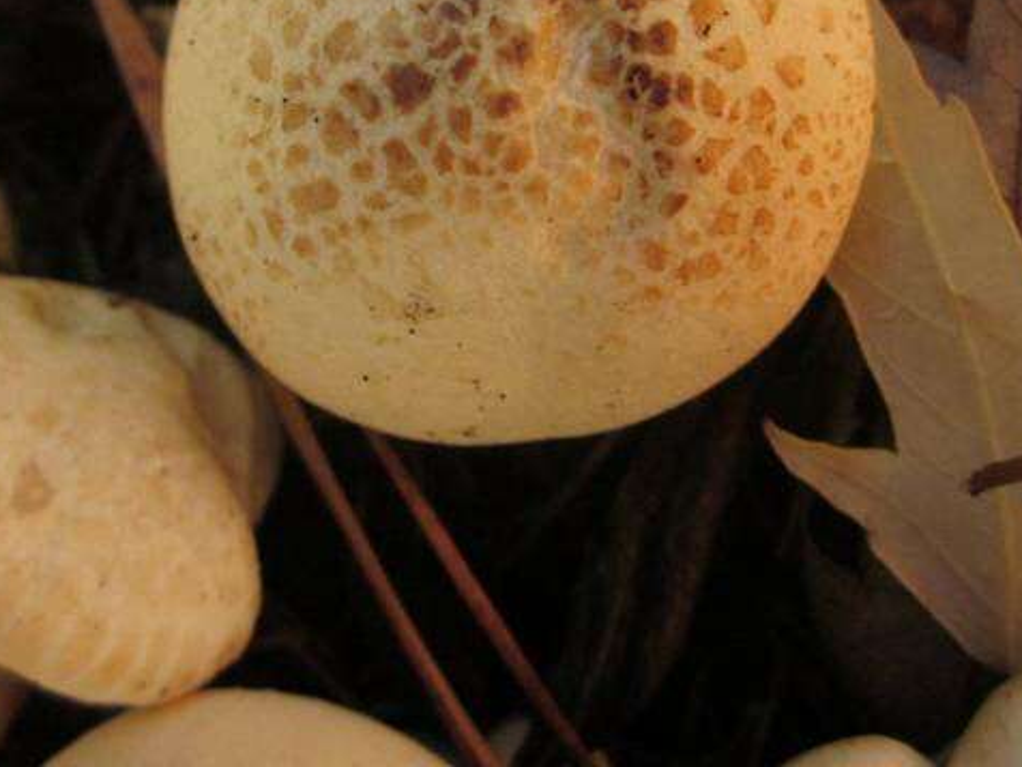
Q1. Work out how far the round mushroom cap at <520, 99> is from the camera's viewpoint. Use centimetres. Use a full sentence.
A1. From the viewpoint of this photo, the round mushroom cap at <520, 99> is 11.6 cm away.

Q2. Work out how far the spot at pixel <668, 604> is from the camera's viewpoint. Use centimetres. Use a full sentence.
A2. From the viewpoint of this photo, the spot at pixel <668, 604> is 14.5 cm away.

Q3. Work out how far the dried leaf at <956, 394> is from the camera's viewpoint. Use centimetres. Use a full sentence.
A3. From the viewpoint of this photo, the dried leaf at <956, 394> is 12.8 cm away.

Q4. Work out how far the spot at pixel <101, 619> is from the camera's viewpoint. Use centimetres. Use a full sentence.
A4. From the viewpoint of this photo, the spot at pixel <101, 619> is 12.4 cm away.

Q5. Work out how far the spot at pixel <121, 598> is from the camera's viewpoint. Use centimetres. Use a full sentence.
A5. From the viewpoint of this photo, the spot at pixel <121, 598> is 12.5 cm away.

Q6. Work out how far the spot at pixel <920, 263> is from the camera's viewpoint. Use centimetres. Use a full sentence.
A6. From the viewpoint of this photo, the spot at pixel <920, 263> is 12.8 cm away.

